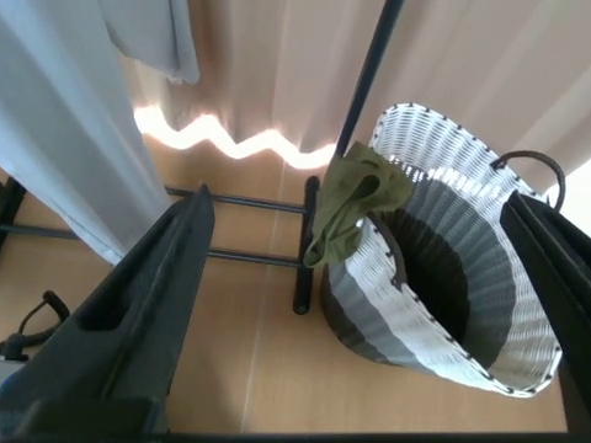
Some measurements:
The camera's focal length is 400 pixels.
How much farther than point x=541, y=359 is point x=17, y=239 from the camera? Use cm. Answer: 41.0
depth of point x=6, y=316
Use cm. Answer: 90.6
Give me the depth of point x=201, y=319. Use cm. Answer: 93.9
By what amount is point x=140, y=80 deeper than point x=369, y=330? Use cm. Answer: 28.2
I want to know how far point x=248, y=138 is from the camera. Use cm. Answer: 114.9
